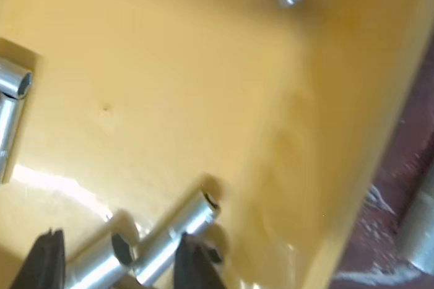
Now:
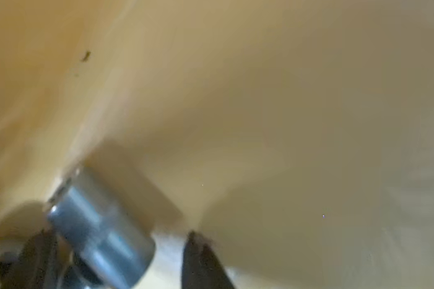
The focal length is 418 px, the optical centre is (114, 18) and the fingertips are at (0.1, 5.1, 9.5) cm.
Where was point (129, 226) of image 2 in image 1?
[11, 64]
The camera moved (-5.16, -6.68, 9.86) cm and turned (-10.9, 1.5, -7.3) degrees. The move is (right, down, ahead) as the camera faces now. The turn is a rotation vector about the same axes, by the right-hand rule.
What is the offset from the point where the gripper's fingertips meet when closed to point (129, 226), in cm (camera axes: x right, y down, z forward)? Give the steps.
Same point in image 1: (11, 64)
Lens distortion: small
Without the rotation = (11, 64) rotated by (10.9, -1.5, 7.3) degrees = (-1, -30)
Parallax in y = -30 - 226 = -256 px
Pixels from centre = -30 - 18 = -48 px
Depth = (focal length * move down - pixels from centre * move ahead) / parallax = (418 * (-6.68) - (-48) * 9.86) / (-256) = (-2792.24 - (-473.28)) / (-256) = -2318.96 / (-256) = 9.1 cm
Right of the camera: about 0.3 cm
Down from the camera: about 4.2 cm
From the fingertips = (right, down, depth) - fingertips = (0.3, 4.2, 9.1) - (0.1, 5.1, 9.5) = (0.2, -0.9, -0.4) cm
Between the fingers? yes
